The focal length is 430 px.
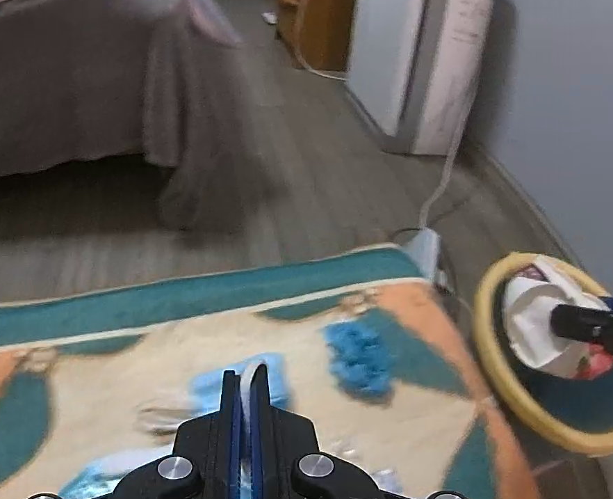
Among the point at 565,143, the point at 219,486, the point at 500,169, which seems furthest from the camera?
the point at 500,169

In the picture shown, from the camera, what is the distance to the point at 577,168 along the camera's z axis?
31.87 inches

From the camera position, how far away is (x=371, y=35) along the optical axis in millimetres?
1135

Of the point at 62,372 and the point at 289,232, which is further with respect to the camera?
the point at 289,232

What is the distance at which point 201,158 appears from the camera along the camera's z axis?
808 millimetres

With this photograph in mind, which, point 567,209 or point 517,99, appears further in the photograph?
point 517,99

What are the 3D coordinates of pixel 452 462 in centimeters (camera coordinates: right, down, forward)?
(13.1, 17.8, 32.1)

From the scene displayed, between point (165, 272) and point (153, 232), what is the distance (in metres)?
0.116

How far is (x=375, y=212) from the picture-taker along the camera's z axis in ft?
3.153

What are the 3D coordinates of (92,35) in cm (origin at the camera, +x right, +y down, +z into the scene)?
(-35.0, -37.4, 59.8)

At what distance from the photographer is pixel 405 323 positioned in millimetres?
426

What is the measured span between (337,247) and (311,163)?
0.306 metres

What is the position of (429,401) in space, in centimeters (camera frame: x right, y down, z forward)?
(11.5, 13.5, 36.3)

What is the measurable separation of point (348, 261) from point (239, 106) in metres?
0.961

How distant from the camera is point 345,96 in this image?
56.89 inches

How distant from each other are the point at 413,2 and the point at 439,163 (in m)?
0.464

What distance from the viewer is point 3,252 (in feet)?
2.351

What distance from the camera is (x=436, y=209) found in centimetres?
100.6

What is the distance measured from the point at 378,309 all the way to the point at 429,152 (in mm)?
883

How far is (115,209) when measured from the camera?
0.850 meters

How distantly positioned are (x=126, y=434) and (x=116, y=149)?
22.76 inches

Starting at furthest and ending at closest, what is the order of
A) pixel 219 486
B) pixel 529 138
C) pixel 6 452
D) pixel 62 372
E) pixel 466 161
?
pixel 466 161
pixel 529 138
pixel 62 372
pixel 6 452
pixel 219 486

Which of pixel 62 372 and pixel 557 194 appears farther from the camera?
pixel 557 194
